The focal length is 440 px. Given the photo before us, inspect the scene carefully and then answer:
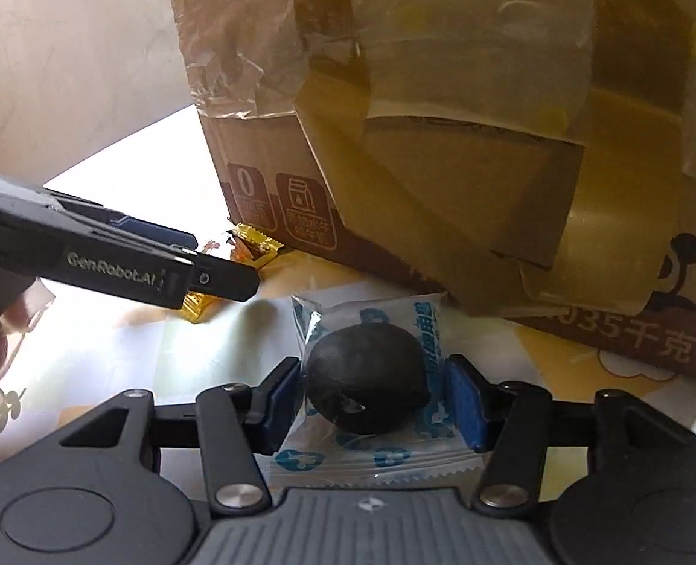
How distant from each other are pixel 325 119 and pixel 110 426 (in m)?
0.11

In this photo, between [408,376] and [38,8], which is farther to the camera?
[38,8]

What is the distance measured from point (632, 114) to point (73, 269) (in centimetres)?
18.9

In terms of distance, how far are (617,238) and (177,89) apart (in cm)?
117.2

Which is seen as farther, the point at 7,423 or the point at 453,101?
the point at 7,423

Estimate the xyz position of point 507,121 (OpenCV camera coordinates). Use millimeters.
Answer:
(49, -49, 128)

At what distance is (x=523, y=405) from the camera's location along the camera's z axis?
0.09 metres

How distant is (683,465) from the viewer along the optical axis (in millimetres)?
54

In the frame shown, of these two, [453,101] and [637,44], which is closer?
[637,44]

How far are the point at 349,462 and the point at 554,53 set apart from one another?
134 millimetres

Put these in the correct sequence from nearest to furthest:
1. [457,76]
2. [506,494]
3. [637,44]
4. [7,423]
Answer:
[506,494] < [637,44] < [457,76] < [7,423]

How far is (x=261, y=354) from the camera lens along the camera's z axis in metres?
0.20

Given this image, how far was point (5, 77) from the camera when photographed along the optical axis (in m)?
0.86

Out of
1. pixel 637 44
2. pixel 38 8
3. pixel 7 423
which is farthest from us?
pixel 38 8

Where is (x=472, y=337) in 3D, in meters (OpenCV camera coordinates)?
(0.052, 0.023, 0.186)

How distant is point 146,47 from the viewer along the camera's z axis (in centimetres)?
94.9

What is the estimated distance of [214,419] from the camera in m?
0.08

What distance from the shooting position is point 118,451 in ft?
0.22

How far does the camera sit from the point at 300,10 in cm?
15.1

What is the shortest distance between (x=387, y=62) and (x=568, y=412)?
123 millimetres

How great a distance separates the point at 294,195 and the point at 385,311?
0.10 meters

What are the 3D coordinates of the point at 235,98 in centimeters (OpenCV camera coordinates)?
(-5.8, -9.2, 21.1)

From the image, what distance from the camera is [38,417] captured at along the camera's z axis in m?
0.19
